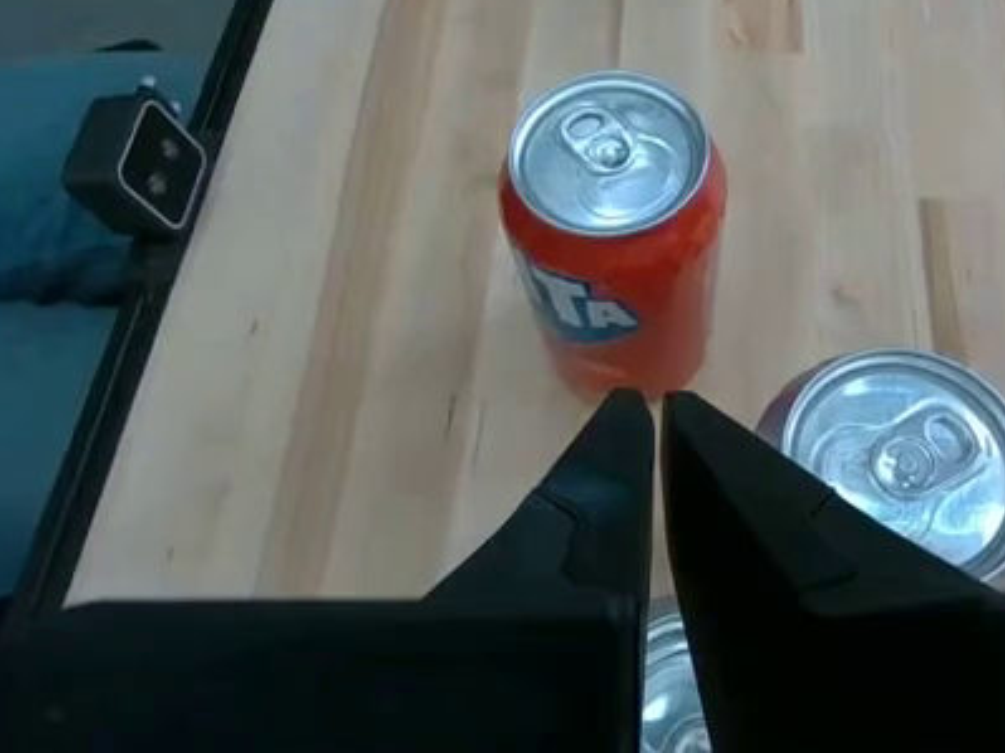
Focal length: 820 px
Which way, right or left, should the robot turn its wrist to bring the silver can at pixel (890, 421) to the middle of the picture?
right
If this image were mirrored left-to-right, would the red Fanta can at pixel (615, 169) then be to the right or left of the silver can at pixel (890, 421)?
right
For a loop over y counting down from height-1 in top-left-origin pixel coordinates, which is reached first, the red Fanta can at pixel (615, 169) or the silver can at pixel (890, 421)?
the silver can
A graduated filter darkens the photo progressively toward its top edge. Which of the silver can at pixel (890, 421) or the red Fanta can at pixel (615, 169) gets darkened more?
the red Fanta can
